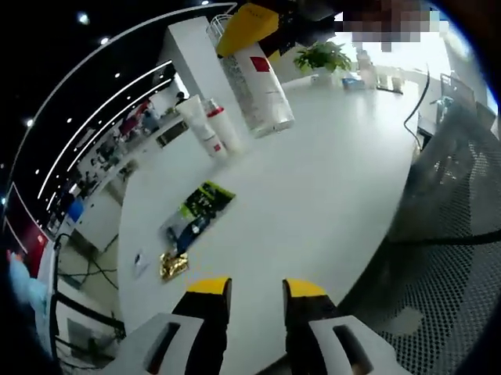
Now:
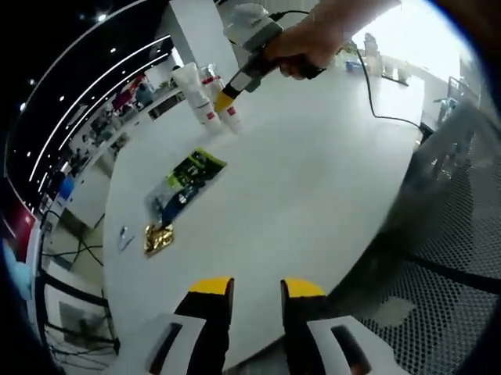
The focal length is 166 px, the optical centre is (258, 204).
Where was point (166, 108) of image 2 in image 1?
[173, 136]
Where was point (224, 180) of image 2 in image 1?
[234, 210]
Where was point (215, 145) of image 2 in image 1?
[223, 175]
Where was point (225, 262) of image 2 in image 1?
[237, 286]
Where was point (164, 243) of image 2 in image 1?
[180, 270]
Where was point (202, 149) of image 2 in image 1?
[211, 182]
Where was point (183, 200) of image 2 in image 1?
[196, 230]
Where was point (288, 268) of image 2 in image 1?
hidden
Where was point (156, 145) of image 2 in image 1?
[166, 175]
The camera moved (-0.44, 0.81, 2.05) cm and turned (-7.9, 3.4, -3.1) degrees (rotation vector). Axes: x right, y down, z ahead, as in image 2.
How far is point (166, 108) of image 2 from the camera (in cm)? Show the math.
In image 1: (173, 136)
Lens distortion: too large to triangulate
Depth by eye: about 237.0 cm
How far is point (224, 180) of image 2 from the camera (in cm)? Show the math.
In image 1: (234, 210)
Lens distortion: small
Corrected for the turn = (234, 210) rotated by (7.9, -3.4, 3.1) degrees = (224, 185)
Disparity in y = 185 - 180 = 5 px, too small to triangulate
Depth by eye: about 24.8 cm
